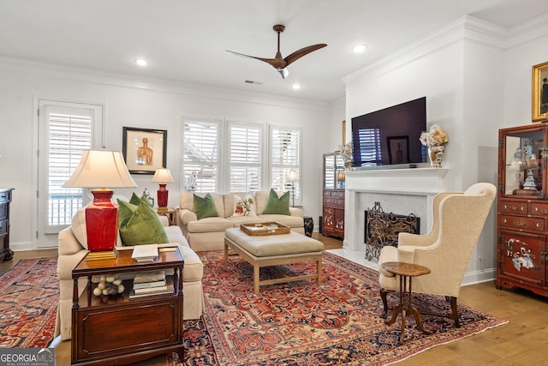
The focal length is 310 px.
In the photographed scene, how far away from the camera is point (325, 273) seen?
3.93 meters

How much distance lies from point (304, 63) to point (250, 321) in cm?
385

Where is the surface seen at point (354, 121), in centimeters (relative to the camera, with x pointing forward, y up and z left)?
(499, 100, -132)

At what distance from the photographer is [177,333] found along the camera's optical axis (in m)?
2.03

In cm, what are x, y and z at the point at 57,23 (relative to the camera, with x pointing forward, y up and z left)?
(370, 192, 261)

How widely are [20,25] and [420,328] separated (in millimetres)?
5413

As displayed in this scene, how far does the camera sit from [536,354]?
213 centimetres

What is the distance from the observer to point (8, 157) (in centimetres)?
489

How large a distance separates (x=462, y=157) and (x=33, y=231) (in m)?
6.42

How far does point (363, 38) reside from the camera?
156 inches

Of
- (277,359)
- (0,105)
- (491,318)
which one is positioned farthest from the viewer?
(0,105)

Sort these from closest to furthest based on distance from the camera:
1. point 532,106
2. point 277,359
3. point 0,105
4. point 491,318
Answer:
point 277,359 → point 491,318 → point 532,106 → point 0,105

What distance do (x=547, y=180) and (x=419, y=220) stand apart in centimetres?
141

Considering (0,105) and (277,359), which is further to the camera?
(0,105)

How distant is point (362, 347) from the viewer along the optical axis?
7.20 feet

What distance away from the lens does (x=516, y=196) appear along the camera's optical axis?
3.29 metres

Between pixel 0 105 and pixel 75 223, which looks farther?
pixel 0 105

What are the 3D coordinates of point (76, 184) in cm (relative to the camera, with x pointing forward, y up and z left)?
(193, -1, 124)

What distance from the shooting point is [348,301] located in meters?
3.02

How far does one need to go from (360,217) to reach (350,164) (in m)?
0.91

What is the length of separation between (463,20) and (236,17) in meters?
2.56

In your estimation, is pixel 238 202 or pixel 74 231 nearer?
pixel 74 231

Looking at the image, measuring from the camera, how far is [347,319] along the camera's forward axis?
2.63 metres
